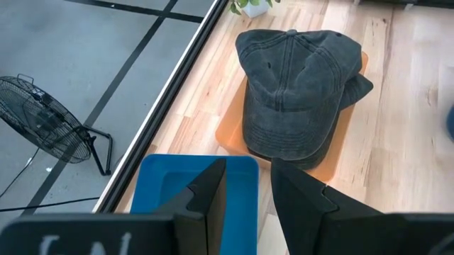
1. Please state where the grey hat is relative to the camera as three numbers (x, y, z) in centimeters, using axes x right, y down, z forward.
(11.1, -9.7, 35.0)
